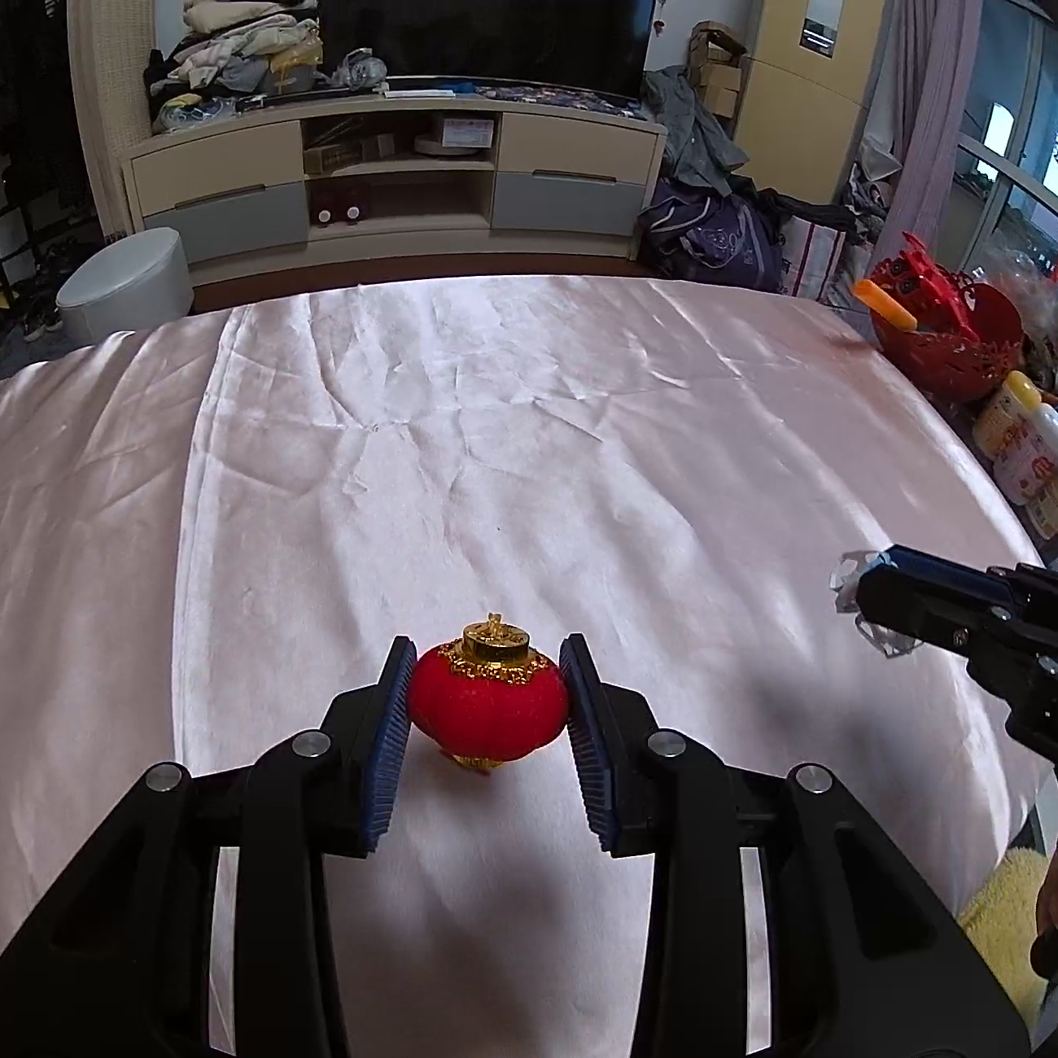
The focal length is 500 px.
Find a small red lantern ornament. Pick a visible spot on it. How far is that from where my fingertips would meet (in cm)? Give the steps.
Where the fingertips would meet: at (490, 655), depth ≈ 13.1 cm
Small red lantern ornament: at (488, 702), depth ≈ 9.7 cm
Ahead = object depth - fingertip depth = 9.7 - 13.1 = -3.4 cm
Right of the fingertips ≈ 0.0 cm
Down from the fingertips ≈ 0.1 cm
Straight-line distance = √(ahead² + right² + down²) = √((-3.4)² + 0.0² + 0.1²) = 3.4 cm
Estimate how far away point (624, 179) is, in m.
1.180
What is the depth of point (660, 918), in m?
0.047
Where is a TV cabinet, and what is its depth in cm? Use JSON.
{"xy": [401, 180], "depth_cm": 123.0}
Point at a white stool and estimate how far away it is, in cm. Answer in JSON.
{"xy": [124, 281], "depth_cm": 71.8}
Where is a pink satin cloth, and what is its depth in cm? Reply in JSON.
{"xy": [491, 456], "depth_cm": 25.2}
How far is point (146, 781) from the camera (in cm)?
6.1
